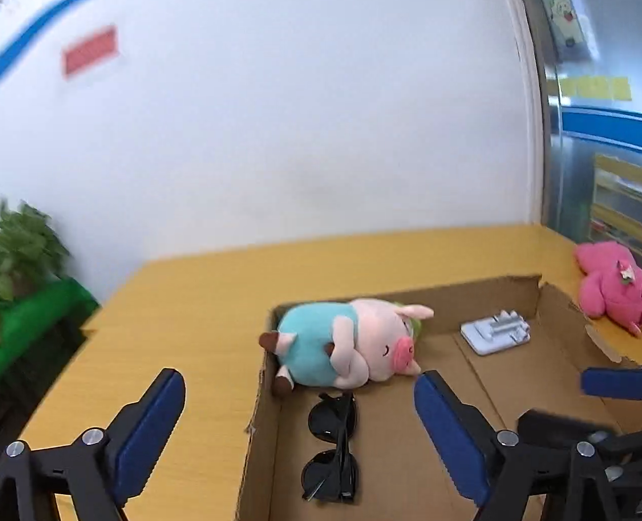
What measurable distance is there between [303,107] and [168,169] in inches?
16.74

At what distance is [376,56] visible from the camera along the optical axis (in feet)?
2.415

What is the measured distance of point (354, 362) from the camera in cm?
33.3

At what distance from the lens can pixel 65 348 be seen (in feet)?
2.689

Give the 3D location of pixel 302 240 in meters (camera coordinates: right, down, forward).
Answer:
(-0.055, -0.059, 0.921)

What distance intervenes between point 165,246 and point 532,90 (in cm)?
135.0

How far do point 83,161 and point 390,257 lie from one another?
3.223 feet

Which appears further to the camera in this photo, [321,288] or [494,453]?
[321,288]

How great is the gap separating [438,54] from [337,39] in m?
0.306

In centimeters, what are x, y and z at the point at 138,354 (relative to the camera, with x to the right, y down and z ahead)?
(-31.1, 15.8, 44.8)

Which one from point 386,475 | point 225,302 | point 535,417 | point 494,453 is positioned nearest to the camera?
point 494,453

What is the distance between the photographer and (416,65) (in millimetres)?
749

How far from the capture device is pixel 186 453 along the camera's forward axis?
27.5 centimetres

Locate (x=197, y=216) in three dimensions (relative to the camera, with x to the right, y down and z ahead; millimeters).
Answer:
(-364, -135, 867)

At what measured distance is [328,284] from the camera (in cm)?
63.7

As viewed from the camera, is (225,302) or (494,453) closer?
(494,453)

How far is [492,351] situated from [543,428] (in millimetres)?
317

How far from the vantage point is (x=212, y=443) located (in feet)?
0.948

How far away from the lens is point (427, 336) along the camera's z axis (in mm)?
438

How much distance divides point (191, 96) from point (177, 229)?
1.327 feet

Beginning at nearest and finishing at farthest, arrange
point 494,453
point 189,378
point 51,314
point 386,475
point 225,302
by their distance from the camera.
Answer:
point 494,453 → point 386,475 → point 189,378 → point 225,302 → point 51,314

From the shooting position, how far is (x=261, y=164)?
2.723ft

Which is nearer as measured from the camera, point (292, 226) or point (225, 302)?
point (225, 302)
